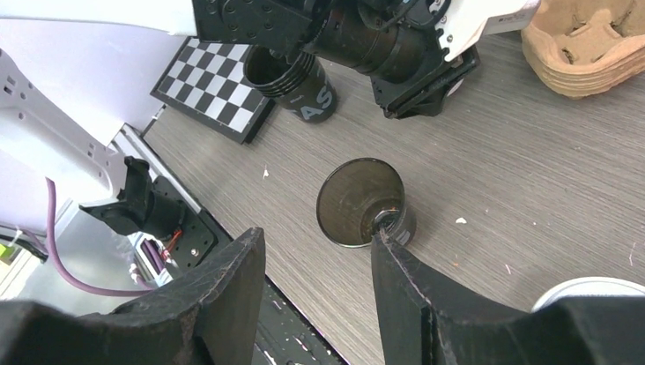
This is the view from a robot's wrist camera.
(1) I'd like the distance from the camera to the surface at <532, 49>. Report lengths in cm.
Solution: approximately 35.1 centimetres
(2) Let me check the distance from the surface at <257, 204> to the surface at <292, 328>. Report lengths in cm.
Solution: approximately 17.8 centimetres
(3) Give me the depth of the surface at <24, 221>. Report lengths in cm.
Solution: approximately 73.3 centimetres
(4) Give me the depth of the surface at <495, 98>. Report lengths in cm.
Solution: approximately 42.7 centimetres
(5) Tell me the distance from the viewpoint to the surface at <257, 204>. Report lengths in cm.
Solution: approximately 53.6 centimetres
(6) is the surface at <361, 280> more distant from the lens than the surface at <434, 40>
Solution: yes
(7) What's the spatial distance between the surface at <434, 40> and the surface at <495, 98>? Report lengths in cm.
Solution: approximately 15.0 centimetres
